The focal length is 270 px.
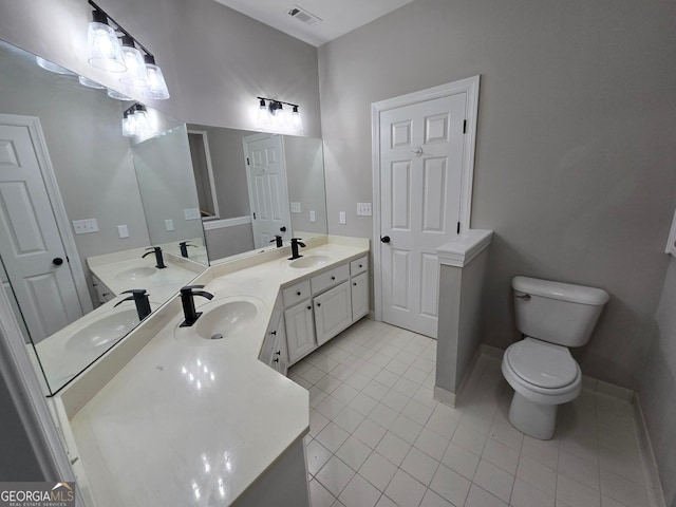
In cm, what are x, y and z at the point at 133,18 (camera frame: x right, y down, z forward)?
(-106, -122, 141)

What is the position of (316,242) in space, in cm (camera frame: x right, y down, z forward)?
(-22, -11, 280)

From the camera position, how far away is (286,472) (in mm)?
735

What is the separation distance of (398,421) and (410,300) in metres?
1.08

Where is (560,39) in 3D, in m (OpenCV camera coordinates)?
(1.26, -1.21, 1.54)

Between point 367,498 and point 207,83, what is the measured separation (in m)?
2.58

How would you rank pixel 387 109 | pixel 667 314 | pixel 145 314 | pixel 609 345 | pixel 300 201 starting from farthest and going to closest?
pixel 300 201 → pixel 387 109 → pixel 609 345 → pixel 667 314 → pixel 145 314

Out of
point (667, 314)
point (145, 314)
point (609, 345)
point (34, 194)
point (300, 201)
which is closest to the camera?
point (34, 194)

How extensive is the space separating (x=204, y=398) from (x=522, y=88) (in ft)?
7.62

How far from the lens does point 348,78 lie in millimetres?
2408

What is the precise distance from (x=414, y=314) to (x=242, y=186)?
1.86m

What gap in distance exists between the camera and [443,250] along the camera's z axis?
5.09 feet

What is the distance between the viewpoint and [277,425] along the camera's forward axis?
756 millimetres

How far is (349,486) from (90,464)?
1119 millimetres

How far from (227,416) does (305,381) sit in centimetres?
131

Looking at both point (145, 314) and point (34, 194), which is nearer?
point (34, 194)

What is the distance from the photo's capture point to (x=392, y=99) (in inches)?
86.5

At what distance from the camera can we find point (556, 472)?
4.44 ft

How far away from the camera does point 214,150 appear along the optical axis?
1.92 metres

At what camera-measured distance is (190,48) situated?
1726 millimetres

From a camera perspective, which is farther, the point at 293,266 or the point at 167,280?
the point at 293,266

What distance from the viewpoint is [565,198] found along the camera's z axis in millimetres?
1681

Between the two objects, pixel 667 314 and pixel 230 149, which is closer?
pixel 667 314
